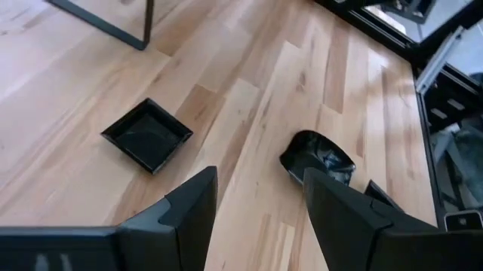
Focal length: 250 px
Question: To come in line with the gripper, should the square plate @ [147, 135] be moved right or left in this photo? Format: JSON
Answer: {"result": "right"}

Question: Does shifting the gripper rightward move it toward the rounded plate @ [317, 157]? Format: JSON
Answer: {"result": true}

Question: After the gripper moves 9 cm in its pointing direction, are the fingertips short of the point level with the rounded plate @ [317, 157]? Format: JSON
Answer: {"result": true}

